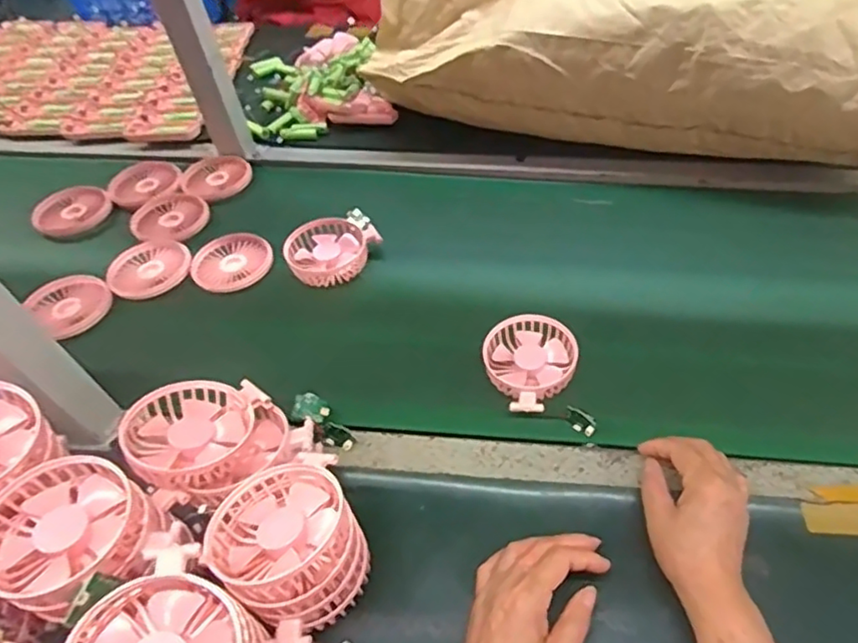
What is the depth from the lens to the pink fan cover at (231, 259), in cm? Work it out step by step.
Edges: (191, 263), (273, 263)
Physical span parallel to the image plane: about 9.6 cm
Apparent span = 273 - 191 = 82 px
Focal length: about 610 px
Distance from the camera = focal length * physical span / apparent span = 610 * 9.6 / 82 = 71.4 cm
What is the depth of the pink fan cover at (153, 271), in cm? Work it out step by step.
Edges: (109, 287), (190, 251)
Physical span parallel to the image plane: about 10.2 cm
Apparent span = sqrt((190 - 109)^2 + (287 - 251)^2) = 89 px
Distance from the camera = focal length * physical span / apparent span = 610 * 10.2 / 89 = 69.9 cm
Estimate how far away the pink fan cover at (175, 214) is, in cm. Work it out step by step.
Edges: (130, 217), (210, 219)
Physical span parallel to the image plane: about 9.9 cm
Apparent span = sqrt((210 - 130)^2 + (219 - 217)^2) = 80 px
Distance from the camera = focal length * physical span / apparent span = 610 * 9.9 / 80 = 75.5 cm
